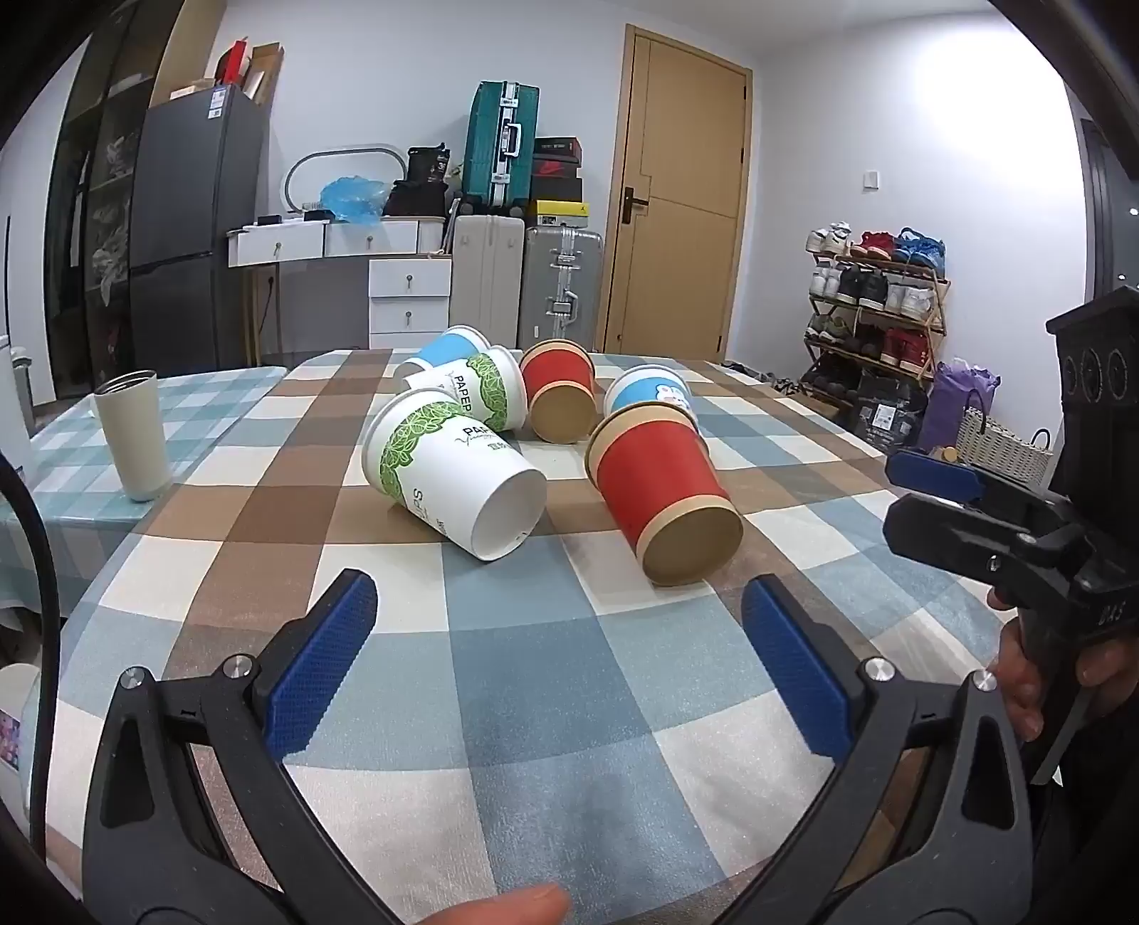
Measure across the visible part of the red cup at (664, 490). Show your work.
True span: about 11.9 cm
Edge pixels: (618, 411), (712, 573)
Span in pixels = sqrt((712 - 618)^2 + (573 - 411)^2) = 187 px
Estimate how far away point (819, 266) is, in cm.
201.5
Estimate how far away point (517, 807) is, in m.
0.126
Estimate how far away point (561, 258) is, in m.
1.845
